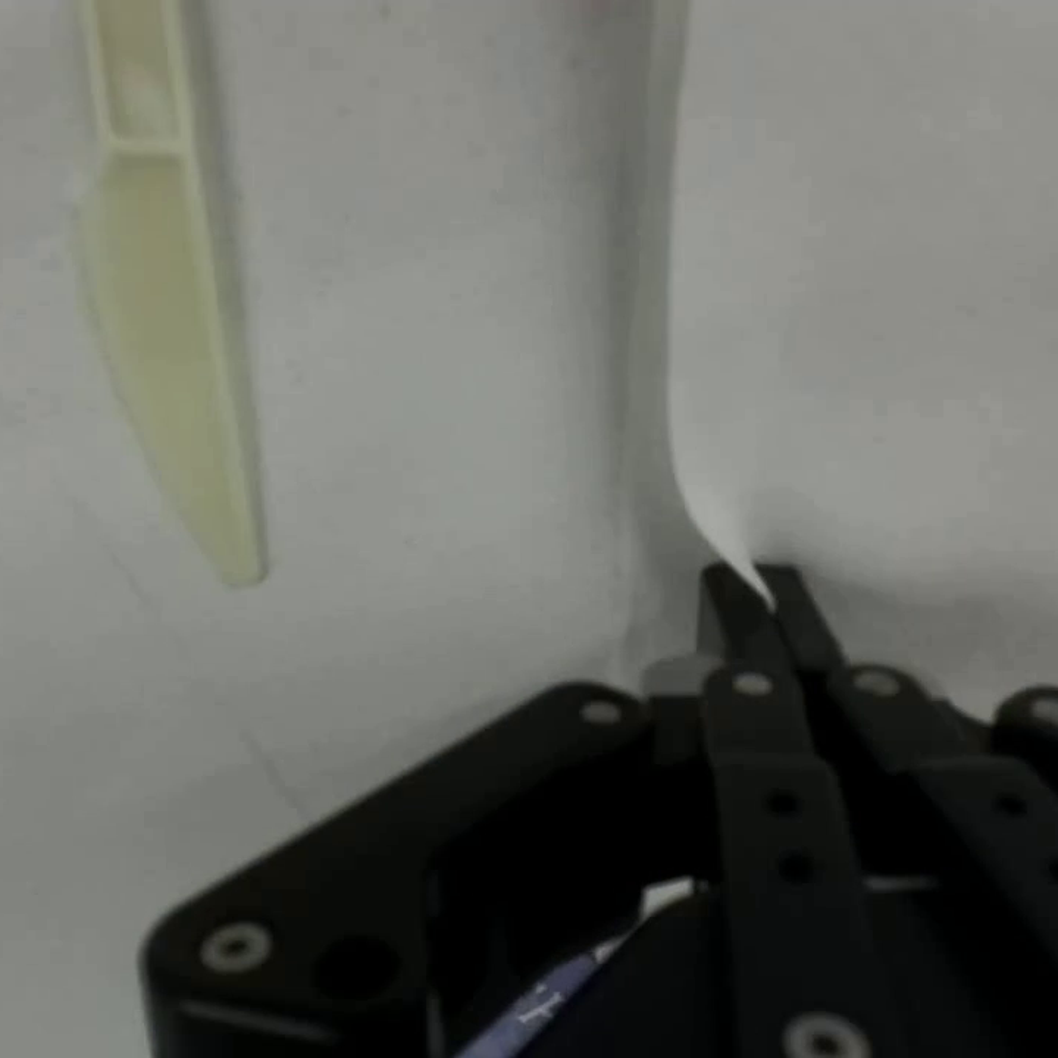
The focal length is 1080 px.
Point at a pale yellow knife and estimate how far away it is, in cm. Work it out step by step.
Pixel: (175, 338)
Edges: (90, 304), (234, 282)
Span in pixels = √((234 - 90)² + (304 - 282)²) = 146 px
Real span ≈ 2.0 cm
Distance = focal length × real span / span in pixels = 1080 × 2.0 / 146 = 14.8 cm
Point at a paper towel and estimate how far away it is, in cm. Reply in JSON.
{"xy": [955, 296], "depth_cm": 14.5}
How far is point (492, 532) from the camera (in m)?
0.168
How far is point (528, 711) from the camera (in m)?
0.121
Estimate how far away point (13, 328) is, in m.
0.151
